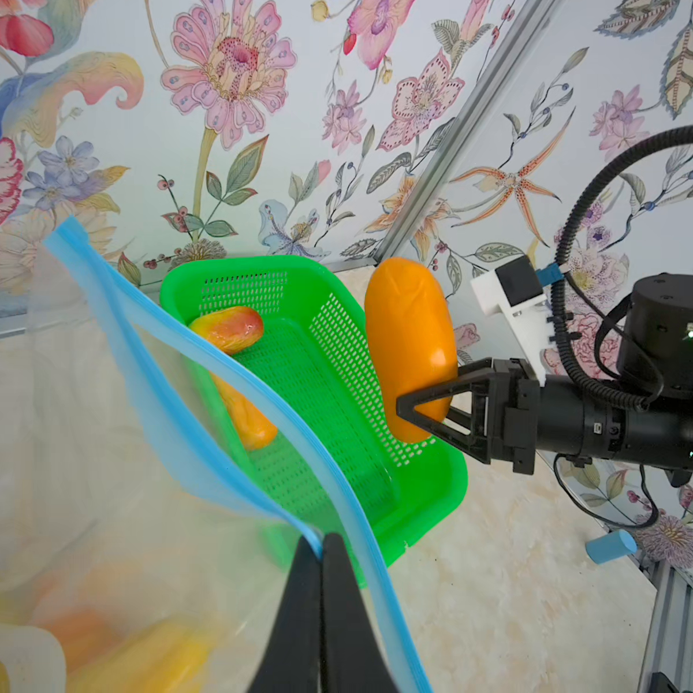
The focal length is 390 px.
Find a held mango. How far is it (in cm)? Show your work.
Position in the image: (410, 341)
Edges: (370, 358), (454, 337)
Size in the image = √((454 - 370)² + (358 - 337)²) = 87 px
Actual size ≈ 7.3 cm
Depth = focal length · actual size / size in the image = 390 · 7.3 / 87 = 32.7 cm
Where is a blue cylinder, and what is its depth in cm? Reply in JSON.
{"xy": [610, 546], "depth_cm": 56.8}
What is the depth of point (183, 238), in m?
0.535
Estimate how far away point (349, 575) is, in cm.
7.9
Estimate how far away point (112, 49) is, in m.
0.337
